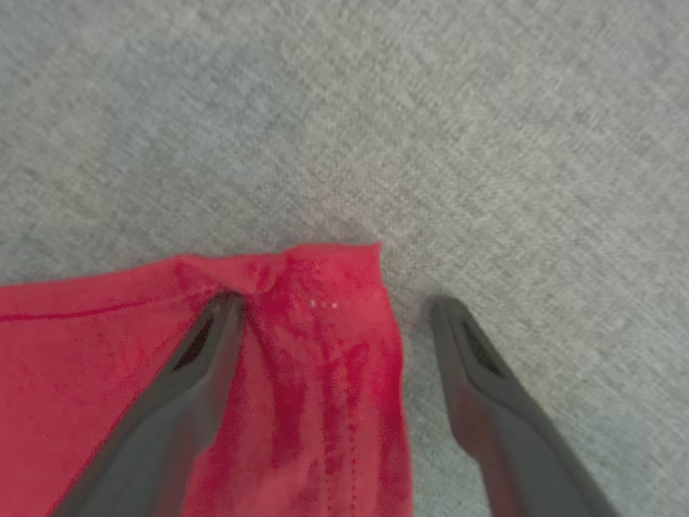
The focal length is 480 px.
Pixel (505, 55) has a depth from the camera of 8.7 cm.
Pixel (56, 263) has a depth from the camera of 8.7 cm.
Pixel (639, 116) has a depth from the camera of 9.0 cm.
Pixel (529, 44) has a depth from the camera of 8.7 cm.
Pixel (477, 213) has a depth from the camera of 9.2 cm.
Pixel (514, 166) has a depth from the camera of 9.1 cm.
The camera sees pixel (362, 155) at a depth of 8.8 cm.
